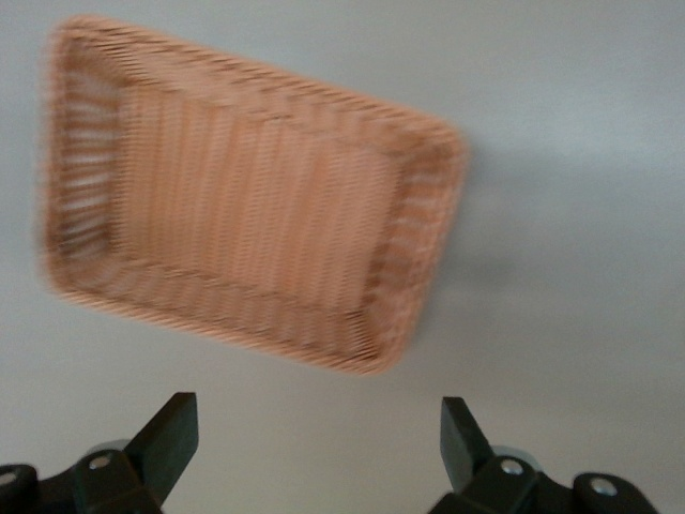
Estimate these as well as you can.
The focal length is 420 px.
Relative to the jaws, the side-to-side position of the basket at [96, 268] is 23.5 cm to the left.
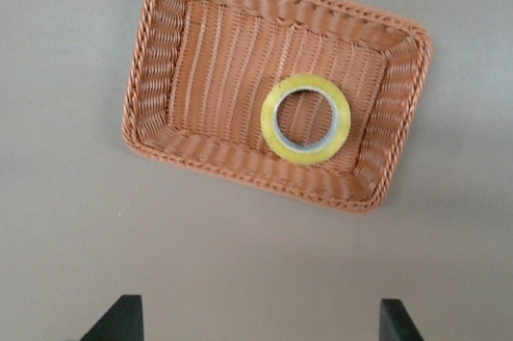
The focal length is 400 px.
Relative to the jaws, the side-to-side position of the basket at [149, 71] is 16.2 cm to the left.
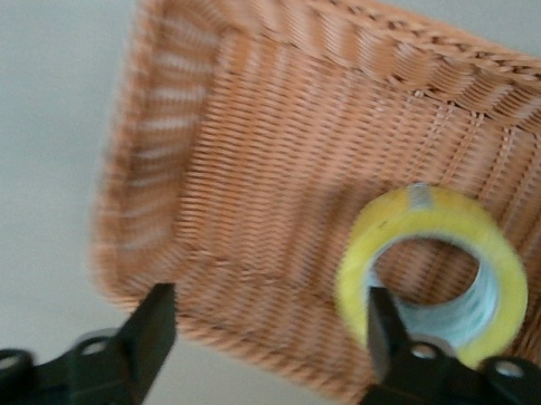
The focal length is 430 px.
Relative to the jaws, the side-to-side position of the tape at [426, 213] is 8.6 cm to the right.
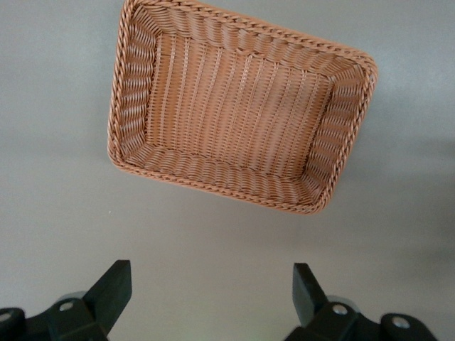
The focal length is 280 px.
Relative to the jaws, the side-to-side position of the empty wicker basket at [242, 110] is 2.9 cm to the right.
